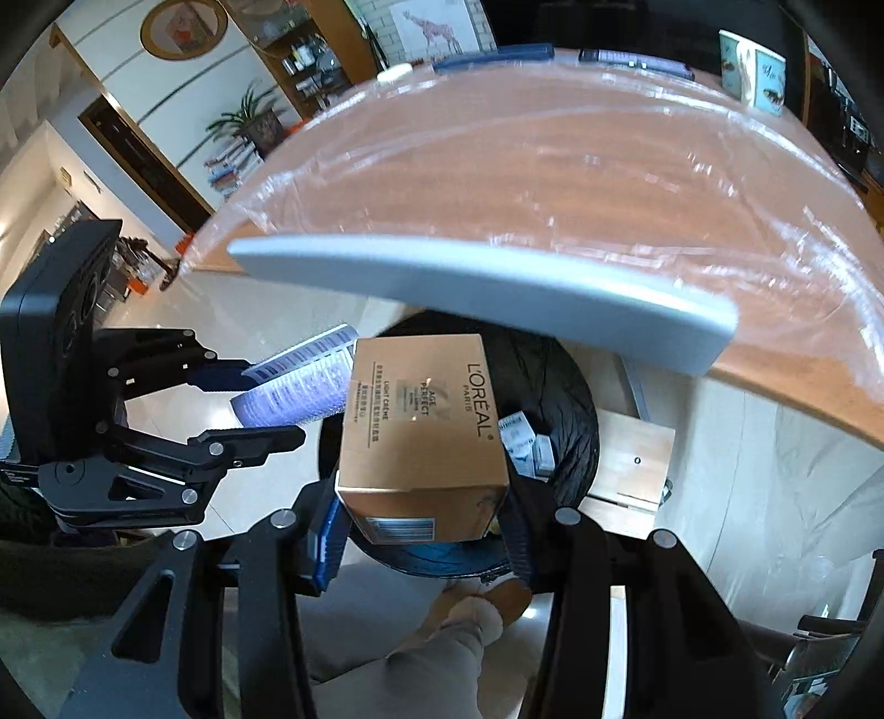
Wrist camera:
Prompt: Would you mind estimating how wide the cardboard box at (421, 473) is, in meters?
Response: I'd put it at 0.043 m.

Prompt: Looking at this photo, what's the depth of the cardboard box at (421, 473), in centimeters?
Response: Its depth is about 8.3 cm.

